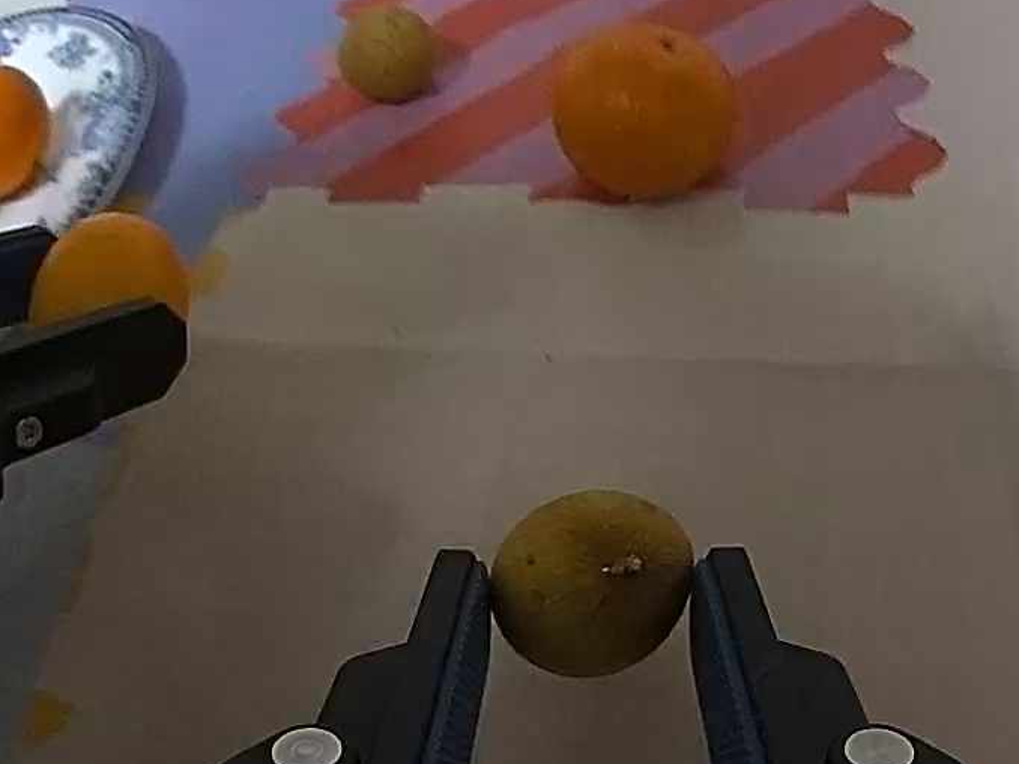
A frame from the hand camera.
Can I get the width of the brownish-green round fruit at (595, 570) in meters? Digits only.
0.025
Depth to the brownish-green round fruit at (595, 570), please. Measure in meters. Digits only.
0.115
